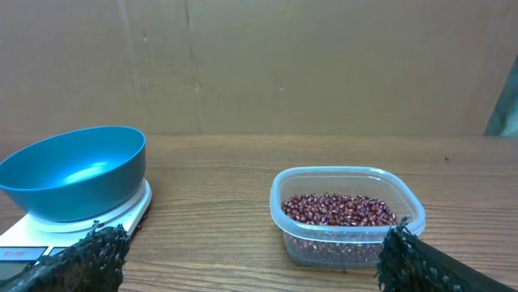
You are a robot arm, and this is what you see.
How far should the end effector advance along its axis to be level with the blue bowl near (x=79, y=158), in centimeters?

28.4 cm

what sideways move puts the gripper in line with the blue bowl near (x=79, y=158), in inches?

left by 10.9 in

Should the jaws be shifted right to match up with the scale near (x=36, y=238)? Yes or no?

no

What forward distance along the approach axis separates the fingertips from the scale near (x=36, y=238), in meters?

0.165 m

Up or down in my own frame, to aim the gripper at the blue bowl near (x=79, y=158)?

down

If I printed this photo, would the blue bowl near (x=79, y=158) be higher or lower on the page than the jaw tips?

higher

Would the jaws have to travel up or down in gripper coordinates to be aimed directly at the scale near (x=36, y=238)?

down

